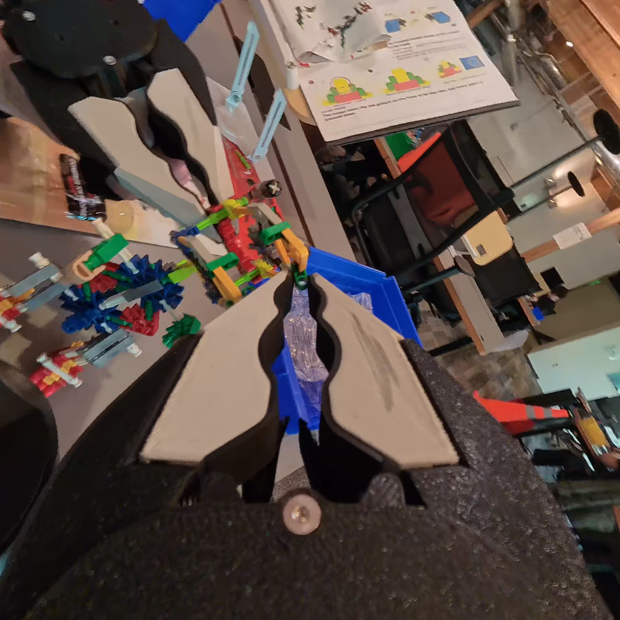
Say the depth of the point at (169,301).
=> It's 7.2 in away.
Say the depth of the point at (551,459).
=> It's 131.1 in away.
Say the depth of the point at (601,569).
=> It's 61.2 in away.
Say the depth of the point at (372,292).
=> It's 23.8 in away.
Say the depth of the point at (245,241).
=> It's 7.2 in away.
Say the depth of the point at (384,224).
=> It's 63.7 in away.
